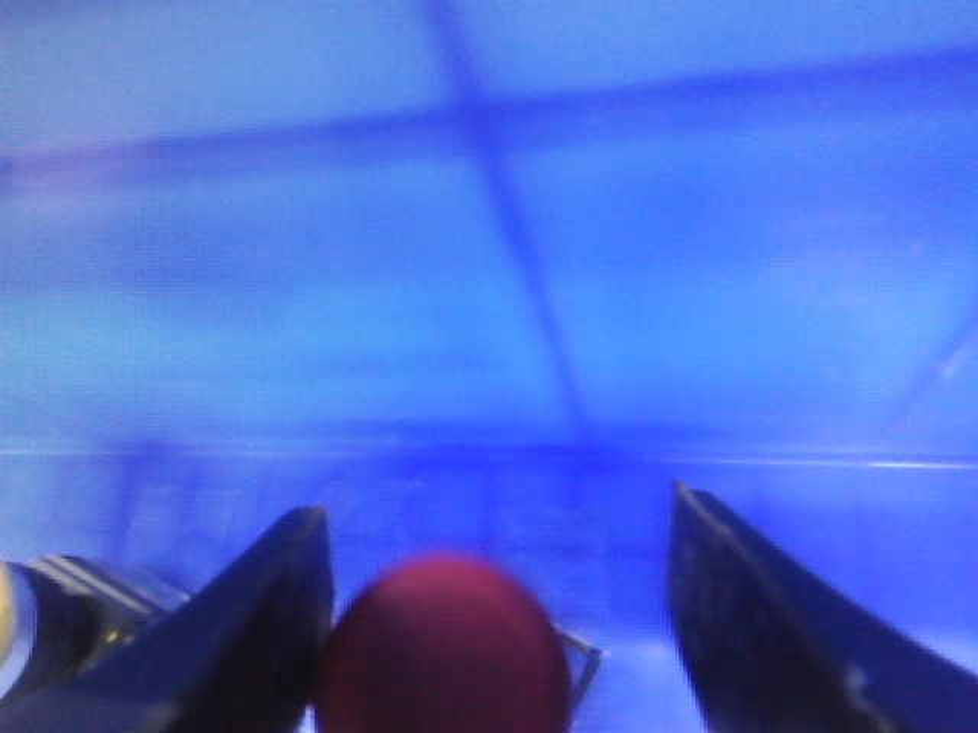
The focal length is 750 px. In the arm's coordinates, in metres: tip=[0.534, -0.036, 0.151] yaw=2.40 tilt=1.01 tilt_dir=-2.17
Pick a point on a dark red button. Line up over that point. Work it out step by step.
Dark red button: pixel (443, 640)
Spot straight below the gripper: (569, 661)
Gap right in the image: about -0.005 m
Gap up in the image: about -0.015 m (measured parallel to the ground, though from here the point appears above the landing spot)
Image right, in the arm's axes = (cos(yaw), sin(yaw)) = (cos(2.40), sin(2.40)) = (-0.737, 0.675)
Image up, in the arm's axes = (-sin(yaw), cos(yaw)) = (-0.675, -0.737)
Move = gap right * image right + gap up * image up = -0.005 * (-0.737, 0.675) + (-0.015) * (-0.675, -0.737) = (0.014, 0.008) m
Target = tip + move = (0.534, -0.036) + (0.014, 0.008) = (0.548, -0.028) m
Length of the move = sqrt(0.014^2 + 0.008^2) = 0.016 m
Lined up before the move (within 0.02 m)? 0.016 < 0.02, so yes
